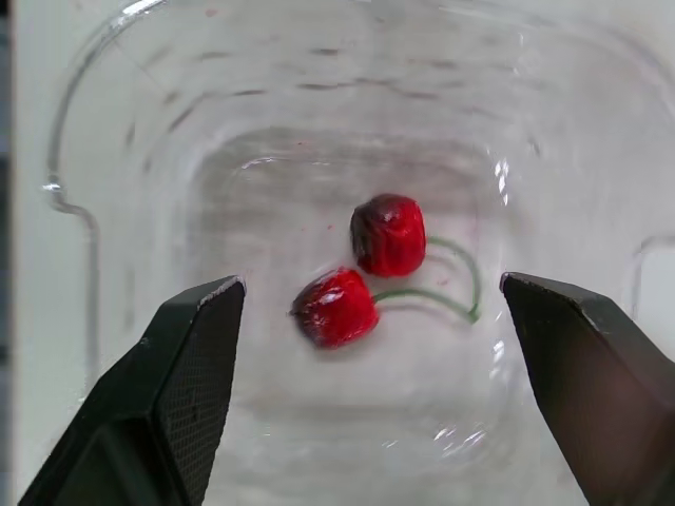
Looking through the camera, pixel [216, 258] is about six inches away.
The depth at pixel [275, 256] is six inches.
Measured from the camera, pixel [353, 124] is six inches away.
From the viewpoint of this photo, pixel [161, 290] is six inches away.
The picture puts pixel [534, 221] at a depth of six inches.
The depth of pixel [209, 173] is six inches.
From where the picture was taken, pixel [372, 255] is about six inches away.
